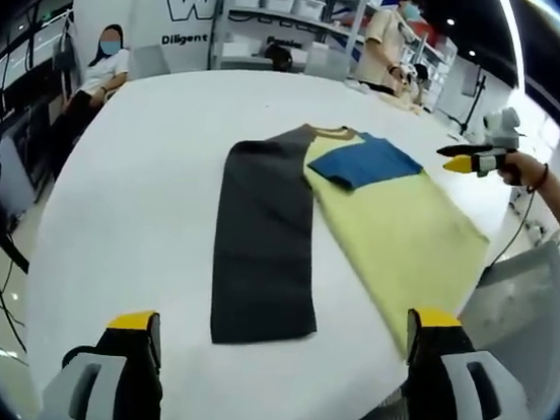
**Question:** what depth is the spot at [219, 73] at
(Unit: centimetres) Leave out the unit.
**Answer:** 78.8

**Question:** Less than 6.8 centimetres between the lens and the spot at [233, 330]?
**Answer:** no

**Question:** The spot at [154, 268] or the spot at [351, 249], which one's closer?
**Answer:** spot at [154, 268]

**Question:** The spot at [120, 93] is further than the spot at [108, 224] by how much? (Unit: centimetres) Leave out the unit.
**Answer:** 34.9

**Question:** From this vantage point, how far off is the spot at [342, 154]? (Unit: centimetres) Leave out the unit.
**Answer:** 37.3

